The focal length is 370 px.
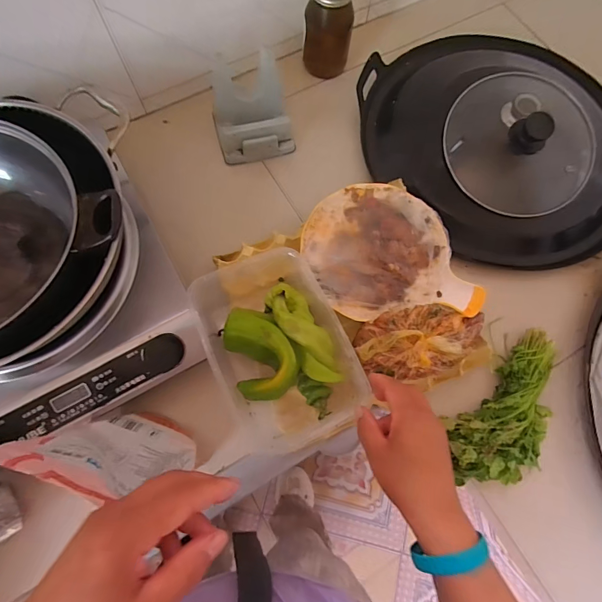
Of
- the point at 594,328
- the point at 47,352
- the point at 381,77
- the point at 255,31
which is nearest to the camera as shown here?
the point at 47,352

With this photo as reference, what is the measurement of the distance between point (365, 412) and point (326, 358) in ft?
0.292

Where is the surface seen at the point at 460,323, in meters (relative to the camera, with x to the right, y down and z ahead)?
(0.191, 0.027, 0.446)

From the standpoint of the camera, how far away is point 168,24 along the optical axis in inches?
20.12

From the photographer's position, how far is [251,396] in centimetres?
42.6

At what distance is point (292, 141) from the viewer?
1.977 feet

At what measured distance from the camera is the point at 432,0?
0.709 meters

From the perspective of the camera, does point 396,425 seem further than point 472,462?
No

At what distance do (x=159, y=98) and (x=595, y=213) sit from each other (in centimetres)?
71.4

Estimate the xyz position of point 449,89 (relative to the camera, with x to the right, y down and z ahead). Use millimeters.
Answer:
(221, -317, 558)

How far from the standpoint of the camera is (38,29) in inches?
17.90

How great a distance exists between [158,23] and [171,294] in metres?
0.368

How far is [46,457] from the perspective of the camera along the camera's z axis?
29.7 centimetres

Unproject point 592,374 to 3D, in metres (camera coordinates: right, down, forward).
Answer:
(0.383, 0.097, 0.491)

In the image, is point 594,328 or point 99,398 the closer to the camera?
point 99,398

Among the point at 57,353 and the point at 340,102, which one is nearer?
the point at 57,353

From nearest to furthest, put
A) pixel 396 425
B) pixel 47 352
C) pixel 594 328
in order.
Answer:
pixel 396 425 < pixel 47 352 < pixel 594 328

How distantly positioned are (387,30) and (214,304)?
60.7 centimetres

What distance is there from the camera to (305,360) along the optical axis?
1.409ft

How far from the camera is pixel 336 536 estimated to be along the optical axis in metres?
1.052

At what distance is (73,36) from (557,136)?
68.9 cm

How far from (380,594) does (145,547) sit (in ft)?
3.346

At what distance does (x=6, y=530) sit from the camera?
0.392 meters
